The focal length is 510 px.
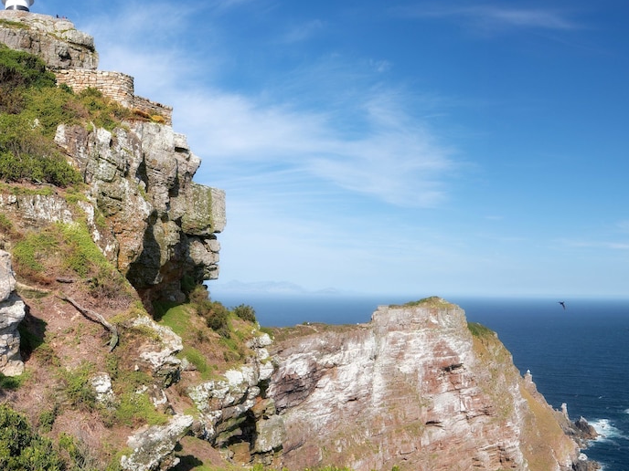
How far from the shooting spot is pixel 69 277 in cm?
1709

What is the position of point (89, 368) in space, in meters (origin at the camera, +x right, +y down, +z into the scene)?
(-6.66, 3.94, 14.57)

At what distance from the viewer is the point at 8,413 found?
1085 centimetres

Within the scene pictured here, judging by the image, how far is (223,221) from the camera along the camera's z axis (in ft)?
99.7

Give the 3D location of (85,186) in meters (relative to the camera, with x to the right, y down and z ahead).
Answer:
(-9.51, -2.02, 20.35)

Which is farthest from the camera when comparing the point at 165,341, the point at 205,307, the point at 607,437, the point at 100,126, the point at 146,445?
the point at 607,437

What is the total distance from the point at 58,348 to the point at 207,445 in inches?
278

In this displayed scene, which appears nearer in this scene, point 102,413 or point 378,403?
point 102,413

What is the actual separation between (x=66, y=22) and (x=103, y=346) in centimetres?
2787

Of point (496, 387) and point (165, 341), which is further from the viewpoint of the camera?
point (496, 387)

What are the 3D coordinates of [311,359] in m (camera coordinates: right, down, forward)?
(-0.32, 8.85, 36.94)

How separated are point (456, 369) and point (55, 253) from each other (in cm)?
3446

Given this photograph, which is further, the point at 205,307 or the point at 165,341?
the point at 205,307

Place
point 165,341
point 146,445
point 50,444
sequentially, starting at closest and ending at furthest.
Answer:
point 50,444 → point 146,445 → point 165,341

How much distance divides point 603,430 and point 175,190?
68.5 metres

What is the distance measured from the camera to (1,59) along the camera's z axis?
2623 cm

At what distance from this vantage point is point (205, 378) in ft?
70.8

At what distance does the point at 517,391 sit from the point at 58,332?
139ft

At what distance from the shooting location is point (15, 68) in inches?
1012

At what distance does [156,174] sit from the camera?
24682 mm

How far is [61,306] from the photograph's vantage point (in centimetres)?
1656

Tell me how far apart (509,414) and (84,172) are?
3910cm

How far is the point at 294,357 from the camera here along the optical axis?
36248 millimetres
